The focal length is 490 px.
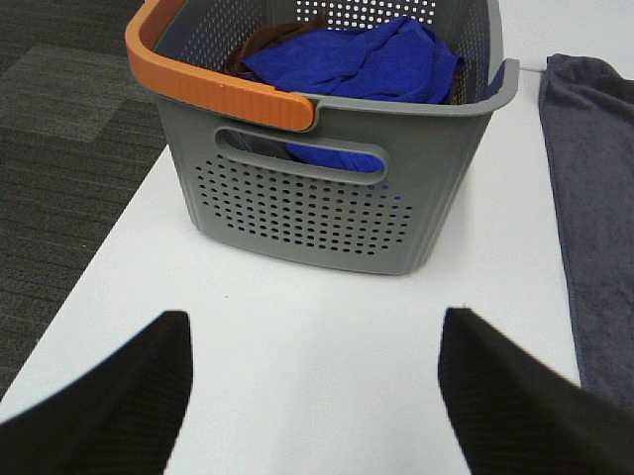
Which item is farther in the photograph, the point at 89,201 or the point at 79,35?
the point at 79,35

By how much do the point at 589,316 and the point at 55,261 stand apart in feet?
4.271

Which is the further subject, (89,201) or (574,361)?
(89,201)

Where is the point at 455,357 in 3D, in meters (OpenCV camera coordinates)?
(0.031, 0.032, 0.110)

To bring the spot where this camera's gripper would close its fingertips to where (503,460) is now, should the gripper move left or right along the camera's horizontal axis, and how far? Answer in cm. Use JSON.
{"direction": "right", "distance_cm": 3.3}

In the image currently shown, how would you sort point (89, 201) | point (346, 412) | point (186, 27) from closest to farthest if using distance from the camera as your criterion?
point (346, 412) < point (186, 27) < point (89, 201)

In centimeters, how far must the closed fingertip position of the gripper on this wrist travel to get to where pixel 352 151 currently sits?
20.7

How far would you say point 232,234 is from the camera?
0.434m

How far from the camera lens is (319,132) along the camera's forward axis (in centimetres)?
30.9

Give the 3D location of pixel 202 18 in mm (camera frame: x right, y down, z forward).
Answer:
(-102, -180, 448)

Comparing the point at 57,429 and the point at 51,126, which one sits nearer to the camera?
the point at 57,429

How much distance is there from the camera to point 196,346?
38.9 centimetres

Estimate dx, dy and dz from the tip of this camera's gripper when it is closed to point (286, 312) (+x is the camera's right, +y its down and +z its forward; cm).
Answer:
(-2.4, 5.0, 29.2)

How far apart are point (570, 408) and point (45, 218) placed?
5.203 feet

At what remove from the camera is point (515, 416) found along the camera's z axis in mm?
83

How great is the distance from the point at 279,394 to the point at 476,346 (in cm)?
29.5

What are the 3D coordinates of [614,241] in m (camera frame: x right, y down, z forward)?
(0.292, 0.025, 0.481)

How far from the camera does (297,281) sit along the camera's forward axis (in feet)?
1.424

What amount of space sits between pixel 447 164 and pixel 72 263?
1254mm

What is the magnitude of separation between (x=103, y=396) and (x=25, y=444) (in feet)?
0.049

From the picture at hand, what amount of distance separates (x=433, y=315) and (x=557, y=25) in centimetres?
59.3

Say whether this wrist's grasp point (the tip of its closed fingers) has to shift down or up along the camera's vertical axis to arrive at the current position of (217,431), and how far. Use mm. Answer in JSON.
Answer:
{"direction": "down", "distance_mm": 121}

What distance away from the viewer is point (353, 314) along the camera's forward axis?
1.359 feet

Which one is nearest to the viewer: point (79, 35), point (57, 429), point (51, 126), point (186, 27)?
point (57, 429)

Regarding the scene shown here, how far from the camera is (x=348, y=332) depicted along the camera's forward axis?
403 mm

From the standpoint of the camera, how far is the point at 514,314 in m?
0.421

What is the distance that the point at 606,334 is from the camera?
412 millimetres
